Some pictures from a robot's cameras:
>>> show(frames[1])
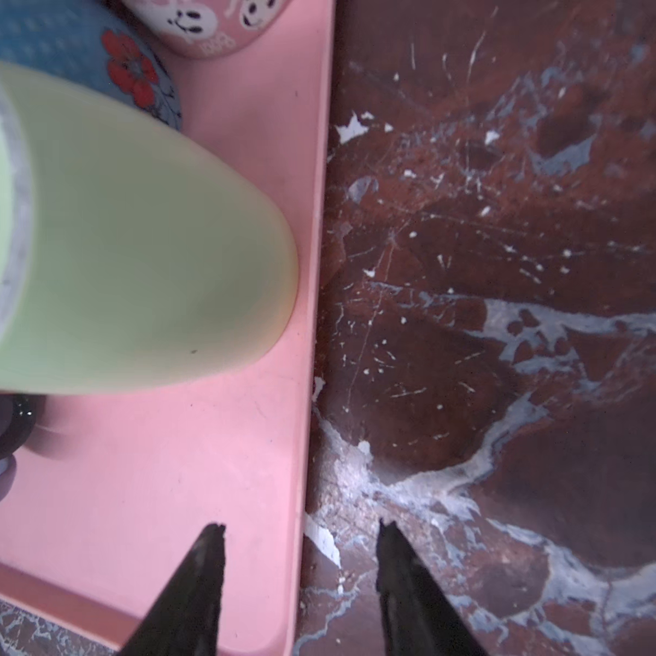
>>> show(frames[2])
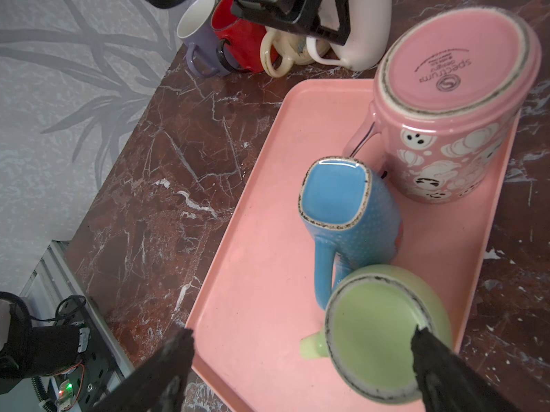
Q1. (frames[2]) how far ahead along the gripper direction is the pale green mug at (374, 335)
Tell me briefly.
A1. 0.7 inches forward.

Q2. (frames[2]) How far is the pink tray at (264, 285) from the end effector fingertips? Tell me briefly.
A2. 7.5 inches away.

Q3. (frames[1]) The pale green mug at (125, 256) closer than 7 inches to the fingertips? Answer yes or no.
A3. yes

